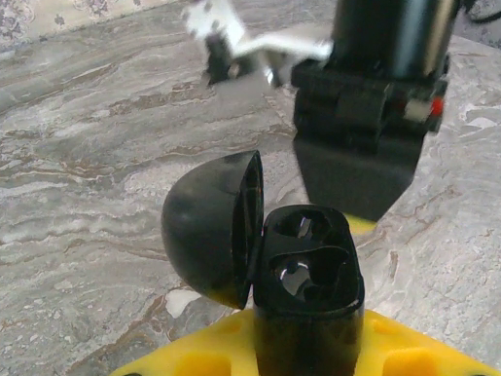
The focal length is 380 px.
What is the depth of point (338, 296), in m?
0.063
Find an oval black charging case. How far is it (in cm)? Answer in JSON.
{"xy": [298, 260], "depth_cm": 7.4}
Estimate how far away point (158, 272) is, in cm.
25.5
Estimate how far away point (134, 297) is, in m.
0.240
